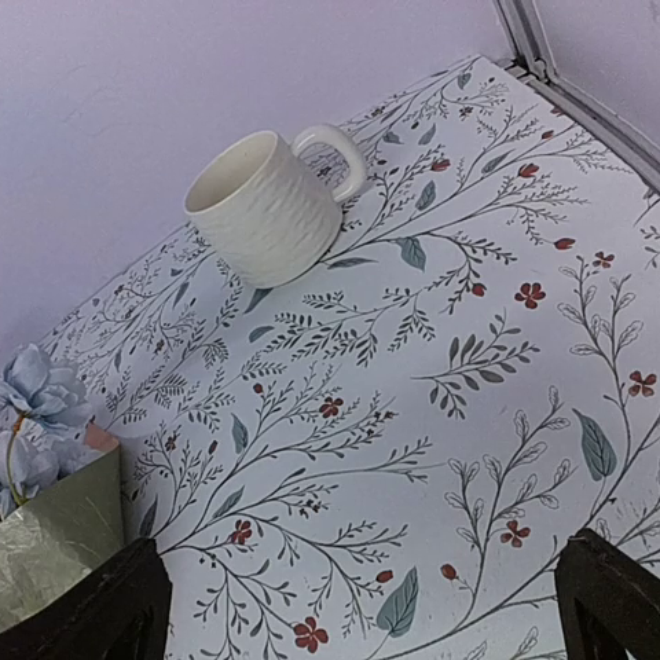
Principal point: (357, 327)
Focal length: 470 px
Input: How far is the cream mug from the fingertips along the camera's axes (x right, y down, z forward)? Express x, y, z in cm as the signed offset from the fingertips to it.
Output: -6.0, -12.5, 21.4
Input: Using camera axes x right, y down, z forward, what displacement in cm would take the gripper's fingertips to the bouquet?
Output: -18.6, 5.7, 11.1
